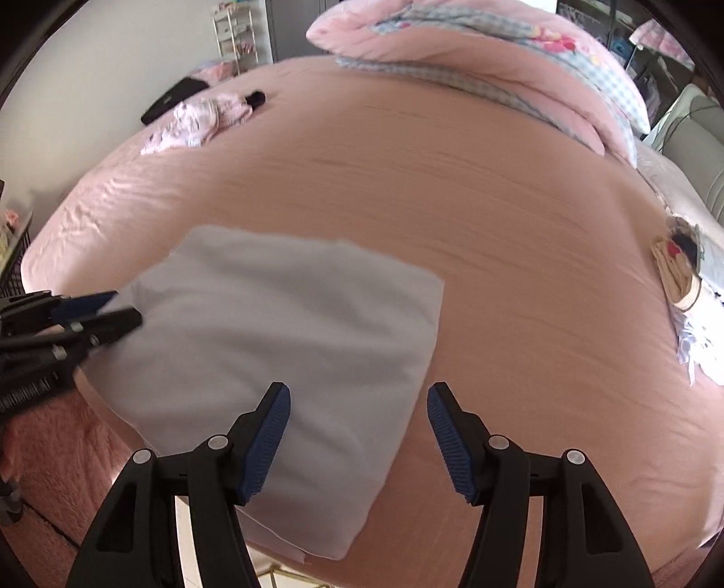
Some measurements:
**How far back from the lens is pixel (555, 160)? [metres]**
0.324m

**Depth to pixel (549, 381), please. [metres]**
0.150m

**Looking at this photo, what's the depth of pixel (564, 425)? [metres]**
0.134m

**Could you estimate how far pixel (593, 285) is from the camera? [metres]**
0.191m

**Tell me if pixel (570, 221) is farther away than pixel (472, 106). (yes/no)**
no

